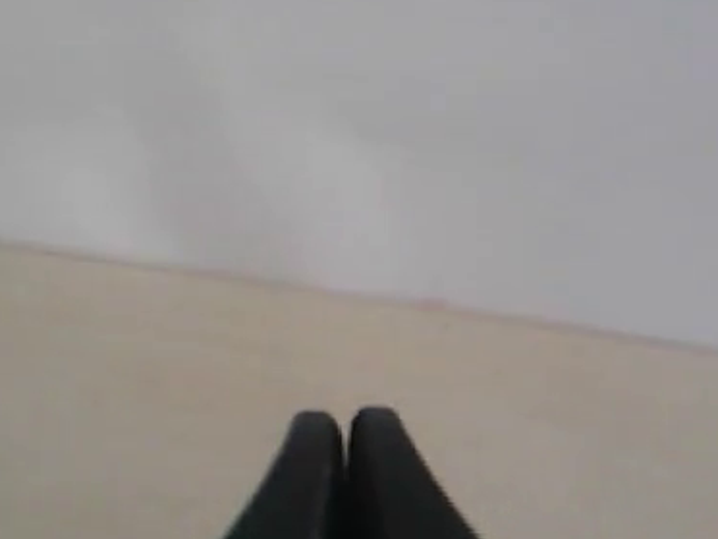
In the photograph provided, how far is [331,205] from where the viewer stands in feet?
1.832

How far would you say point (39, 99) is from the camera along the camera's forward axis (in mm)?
555

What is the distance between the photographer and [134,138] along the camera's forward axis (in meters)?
0.558

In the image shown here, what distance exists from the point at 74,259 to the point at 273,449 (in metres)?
0.233

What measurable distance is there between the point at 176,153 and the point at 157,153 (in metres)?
0.014

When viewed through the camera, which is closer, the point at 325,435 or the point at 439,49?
the point at 325,435

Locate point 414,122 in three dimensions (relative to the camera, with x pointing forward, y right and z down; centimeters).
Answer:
(48.7, 2.8, -7.6)

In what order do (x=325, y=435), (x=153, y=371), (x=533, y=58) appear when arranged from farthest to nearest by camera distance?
(x=153, y=371)
(x=533, y=58)
(x=325, y=435)

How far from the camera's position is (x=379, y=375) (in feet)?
1.945

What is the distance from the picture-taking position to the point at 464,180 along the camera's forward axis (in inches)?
20.07

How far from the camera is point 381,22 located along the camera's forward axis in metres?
0.441

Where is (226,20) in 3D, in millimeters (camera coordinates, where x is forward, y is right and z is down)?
(465, -65, -123)

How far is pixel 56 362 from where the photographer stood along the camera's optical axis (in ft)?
2.100

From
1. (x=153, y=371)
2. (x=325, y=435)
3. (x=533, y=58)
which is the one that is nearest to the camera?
(x=325, y=435)

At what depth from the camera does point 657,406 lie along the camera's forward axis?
0.549 m

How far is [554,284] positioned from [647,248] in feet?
0.213

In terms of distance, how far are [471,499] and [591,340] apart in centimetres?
12.9

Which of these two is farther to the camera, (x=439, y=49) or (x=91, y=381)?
(x=91, y=381)

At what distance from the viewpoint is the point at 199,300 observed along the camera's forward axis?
2.158 feet

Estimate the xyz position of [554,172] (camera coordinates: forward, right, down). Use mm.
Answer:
(487, 100, -50)

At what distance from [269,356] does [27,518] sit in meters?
0.169

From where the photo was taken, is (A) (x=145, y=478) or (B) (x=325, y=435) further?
(A) (x=145, y=478)

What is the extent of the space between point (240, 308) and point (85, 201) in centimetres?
12.4
